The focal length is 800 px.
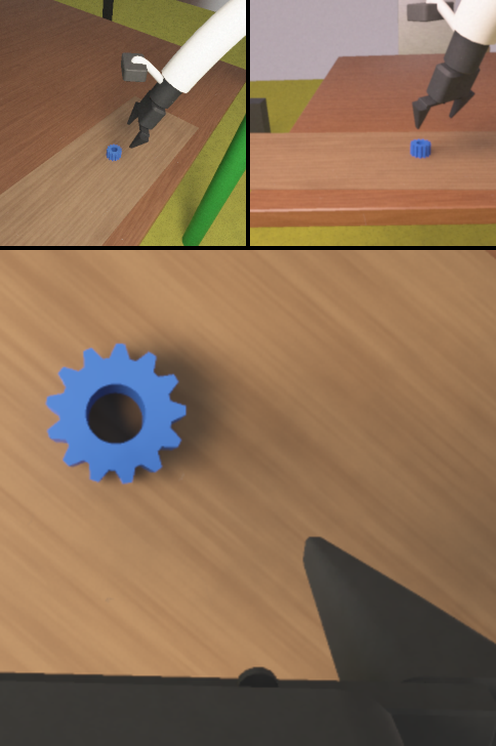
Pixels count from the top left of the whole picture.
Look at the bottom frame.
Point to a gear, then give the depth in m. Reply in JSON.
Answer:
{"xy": [125, 384], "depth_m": 0.192}

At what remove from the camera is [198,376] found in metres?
0.216

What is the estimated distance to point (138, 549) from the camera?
0.704ft

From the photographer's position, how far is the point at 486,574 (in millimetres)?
231

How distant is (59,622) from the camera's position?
0.211 metres

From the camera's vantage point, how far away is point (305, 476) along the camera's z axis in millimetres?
222

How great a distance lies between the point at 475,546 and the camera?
0.230 m

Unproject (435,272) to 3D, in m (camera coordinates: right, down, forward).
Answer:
(0.050, -0.061, 0.226)

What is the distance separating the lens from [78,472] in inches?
8.32

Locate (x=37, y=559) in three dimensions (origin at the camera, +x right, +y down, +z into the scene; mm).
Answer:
(-56, 17, 210)

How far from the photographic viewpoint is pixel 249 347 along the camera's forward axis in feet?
0.716
